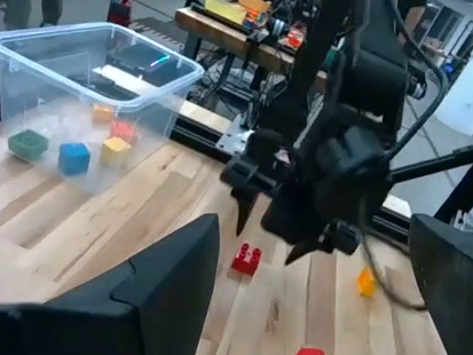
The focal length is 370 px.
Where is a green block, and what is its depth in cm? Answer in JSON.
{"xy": [28, 142], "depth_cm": 47.0}
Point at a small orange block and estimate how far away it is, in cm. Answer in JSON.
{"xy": [367, 284], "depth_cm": 53.4}
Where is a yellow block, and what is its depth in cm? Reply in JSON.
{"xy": [115, 149], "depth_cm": 46.3}
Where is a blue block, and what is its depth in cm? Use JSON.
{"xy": [73, 158], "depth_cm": 46.6}
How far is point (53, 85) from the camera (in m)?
0.41
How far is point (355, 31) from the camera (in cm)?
37.5
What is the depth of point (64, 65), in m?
0.55
